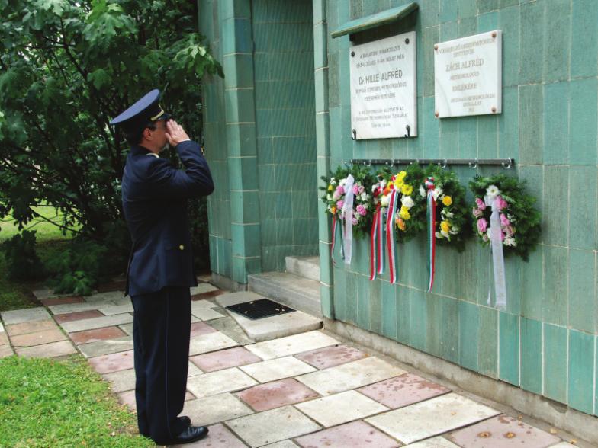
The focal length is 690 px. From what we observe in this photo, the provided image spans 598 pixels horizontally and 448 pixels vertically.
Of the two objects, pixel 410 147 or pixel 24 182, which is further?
pixel 24 182

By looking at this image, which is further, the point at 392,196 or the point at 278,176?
the point at 278,176

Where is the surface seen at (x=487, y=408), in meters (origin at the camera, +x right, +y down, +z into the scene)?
(1.10, 1.08, 4.04)

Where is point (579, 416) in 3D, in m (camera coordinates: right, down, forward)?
(1.45, 1.00, 3.58)

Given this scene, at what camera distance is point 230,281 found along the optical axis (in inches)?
295

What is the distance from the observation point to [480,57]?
391 centimetres

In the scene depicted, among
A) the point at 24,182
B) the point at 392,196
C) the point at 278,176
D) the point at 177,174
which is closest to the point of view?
the point at 177,174

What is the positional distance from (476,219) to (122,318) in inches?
153

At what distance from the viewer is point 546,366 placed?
12.2 ft

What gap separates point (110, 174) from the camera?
29.5 ft

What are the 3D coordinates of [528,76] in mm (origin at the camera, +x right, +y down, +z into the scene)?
(1211, -780, 3654)

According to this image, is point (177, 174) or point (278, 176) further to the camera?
point (278, 176)

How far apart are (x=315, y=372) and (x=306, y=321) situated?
107 centimetres

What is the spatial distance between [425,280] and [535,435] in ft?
4.04

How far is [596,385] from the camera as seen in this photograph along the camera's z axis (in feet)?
11.3

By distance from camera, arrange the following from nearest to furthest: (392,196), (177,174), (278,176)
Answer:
(177,174) < (392,196) < (278,176)

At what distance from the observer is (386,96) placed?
4.73m

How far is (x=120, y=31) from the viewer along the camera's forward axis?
6914 mm

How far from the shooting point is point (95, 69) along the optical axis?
7086mm

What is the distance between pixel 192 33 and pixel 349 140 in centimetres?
299

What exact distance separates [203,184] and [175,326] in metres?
0.78

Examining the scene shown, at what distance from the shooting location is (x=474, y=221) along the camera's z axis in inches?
154

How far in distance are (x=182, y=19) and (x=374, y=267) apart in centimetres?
440
